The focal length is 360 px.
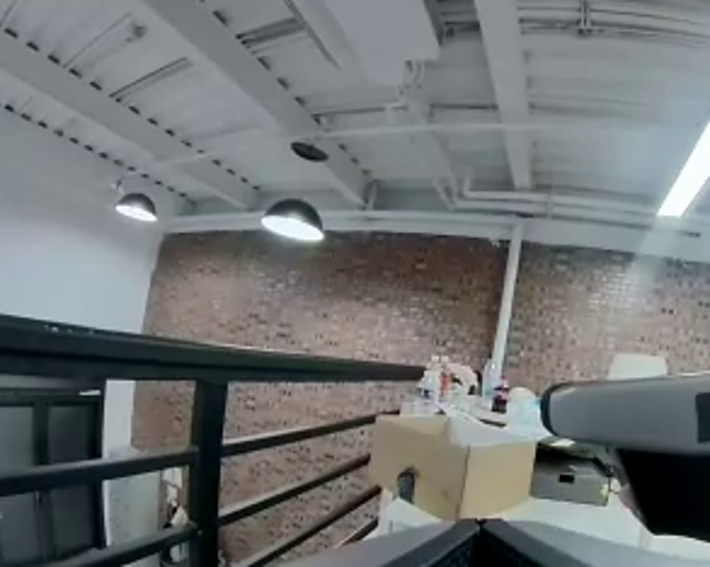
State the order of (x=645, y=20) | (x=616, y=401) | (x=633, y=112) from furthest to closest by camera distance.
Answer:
(x=633, y=112) → (x=645, y=20) → (x=616, y=401)

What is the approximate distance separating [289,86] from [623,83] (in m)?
2.573

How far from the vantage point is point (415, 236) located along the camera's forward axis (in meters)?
4.098

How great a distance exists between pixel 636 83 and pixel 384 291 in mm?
3068

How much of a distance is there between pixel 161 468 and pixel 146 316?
6.313m

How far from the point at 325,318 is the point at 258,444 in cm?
348.4

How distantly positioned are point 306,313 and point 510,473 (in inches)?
160.63

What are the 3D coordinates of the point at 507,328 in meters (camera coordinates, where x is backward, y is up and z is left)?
(-3.235, -0.407, -1.428)

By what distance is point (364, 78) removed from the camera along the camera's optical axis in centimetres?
280.4

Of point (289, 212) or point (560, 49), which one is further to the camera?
point (289, 212)

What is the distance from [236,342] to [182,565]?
10.342 ft

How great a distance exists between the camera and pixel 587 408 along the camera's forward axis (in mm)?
113

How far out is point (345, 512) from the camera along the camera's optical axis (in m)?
1.273

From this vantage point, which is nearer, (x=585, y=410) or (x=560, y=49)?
(x=585, y=410)

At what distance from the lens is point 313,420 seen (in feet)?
13.565

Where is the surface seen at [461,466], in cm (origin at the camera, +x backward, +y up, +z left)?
(-50.6, -28.5, -15.4)

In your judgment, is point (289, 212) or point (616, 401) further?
point (289, 212)

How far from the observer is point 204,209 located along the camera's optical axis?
6.230m

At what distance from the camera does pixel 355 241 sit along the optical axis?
4475mm

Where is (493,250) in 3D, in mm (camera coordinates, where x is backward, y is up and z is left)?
(-3618, 370, -1399)

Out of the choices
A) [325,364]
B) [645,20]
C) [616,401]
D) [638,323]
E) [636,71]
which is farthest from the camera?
[638,323]

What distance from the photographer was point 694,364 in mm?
2346

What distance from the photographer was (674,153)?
223.3 cm
